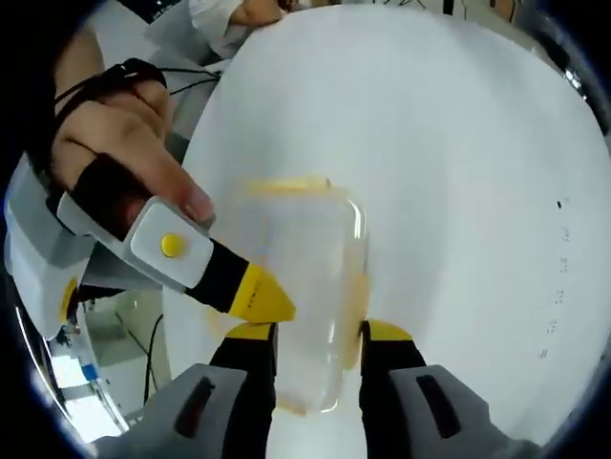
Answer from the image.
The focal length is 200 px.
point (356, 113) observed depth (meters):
0.202
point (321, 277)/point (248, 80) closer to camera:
point (321, 277)
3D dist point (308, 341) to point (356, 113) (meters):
0.259
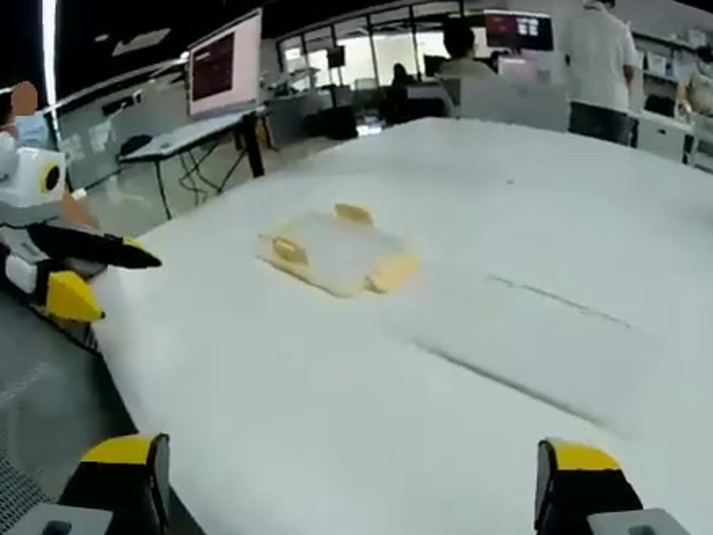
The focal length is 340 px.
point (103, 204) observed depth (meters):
3.782
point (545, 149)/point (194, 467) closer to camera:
point (194, 467)
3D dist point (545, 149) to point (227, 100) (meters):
0.770
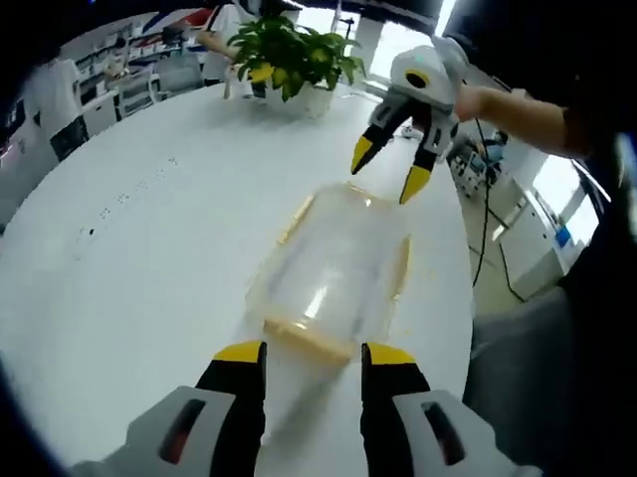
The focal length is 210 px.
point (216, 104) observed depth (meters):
0.546
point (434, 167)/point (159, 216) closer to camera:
point (159, 216)
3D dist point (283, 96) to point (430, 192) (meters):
0.441
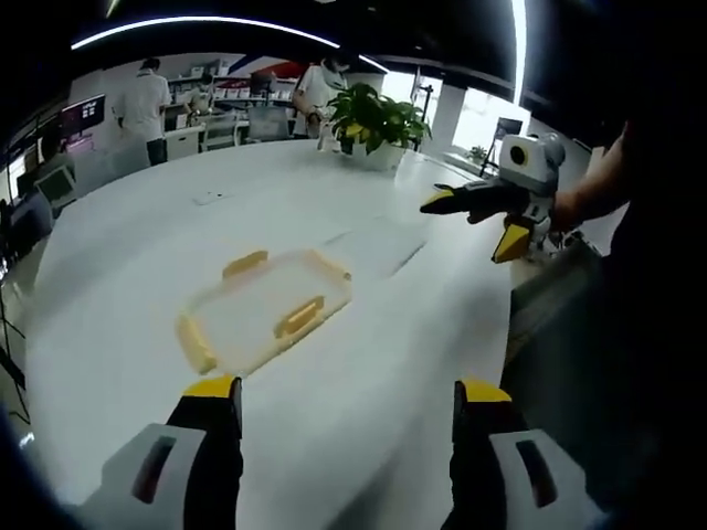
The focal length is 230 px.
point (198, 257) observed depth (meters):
0.274
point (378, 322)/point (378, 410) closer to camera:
point (378, 410)
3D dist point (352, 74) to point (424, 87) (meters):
4.866
